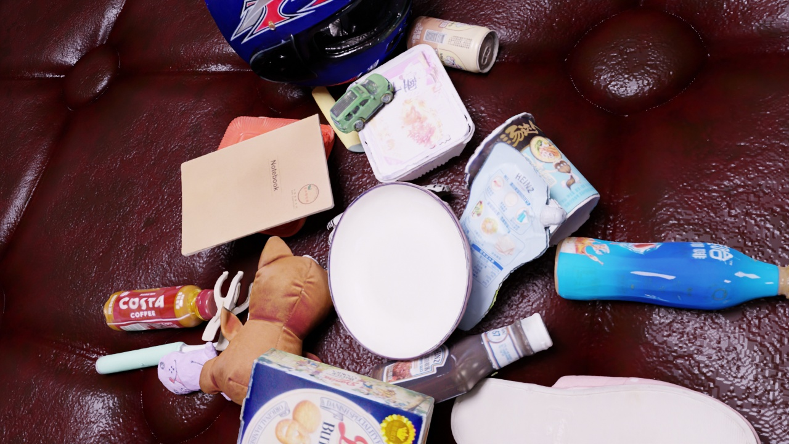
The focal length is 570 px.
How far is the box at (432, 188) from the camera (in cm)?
69.5
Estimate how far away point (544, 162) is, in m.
0.567
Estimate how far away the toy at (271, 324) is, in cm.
67.7
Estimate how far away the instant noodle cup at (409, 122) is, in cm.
74.3
